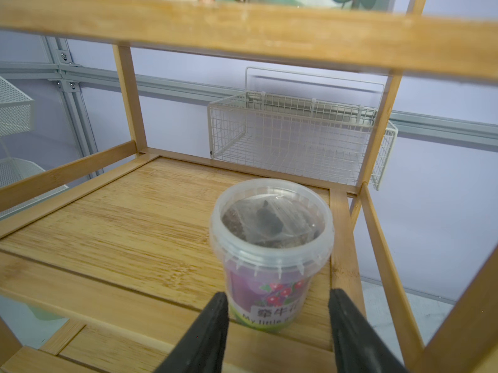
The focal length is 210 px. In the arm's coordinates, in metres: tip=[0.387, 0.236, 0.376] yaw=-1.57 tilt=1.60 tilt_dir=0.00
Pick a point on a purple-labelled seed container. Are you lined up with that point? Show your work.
Purple-labelled seed container: at (261, 302)
Spot straight below the gripper: (274, 356)
Gap right in the image ≈ -0.009 m
Gap up in the image ≈ 0.006 m
Image right, in the arm's axes = (cos(yaw), sin(yaw)) = (cos(-1.57), sin(-1.57)) = (0.001, -1.000)
Image up, in the arm's axes = (-sin(yaw), cos(yaw)) = (1.000, 0.001)
Move = gap right · image right + gap up · image up = -0.009 · (0.001, -1.000) + 0.006 · (1.000, 0.001) = (0.006, 0.009) m
New position = tip + move = (0.387, 0.236) + (0.006, 0.009) = (0.393, 0.245) m
Distance to move = √(0.006² + 0.009²) = 0.011 m
Lined up (within 0.02 m)? 0.011 < 0.02, so yes
